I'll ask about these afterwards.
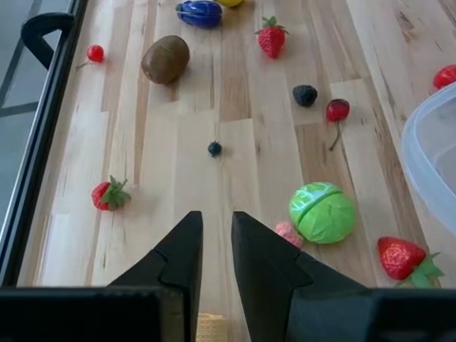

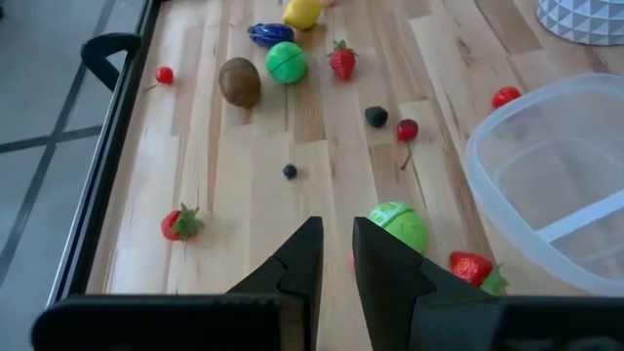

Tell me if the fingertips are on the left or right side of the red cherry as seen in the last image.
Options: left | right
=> left
